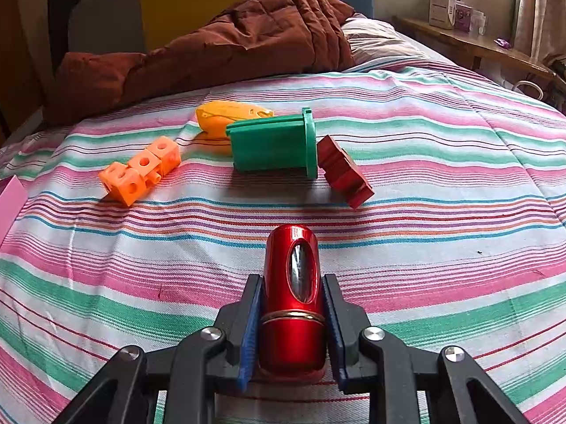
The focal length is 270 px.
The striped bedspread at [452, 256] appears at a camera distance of 13.2 cm.
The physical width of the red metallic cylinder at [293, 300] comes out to 2.4 cm.
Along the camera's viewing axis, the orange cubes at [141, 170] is 17.0 cm out.
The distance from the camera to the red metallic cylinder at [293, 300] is 9.9 cm.
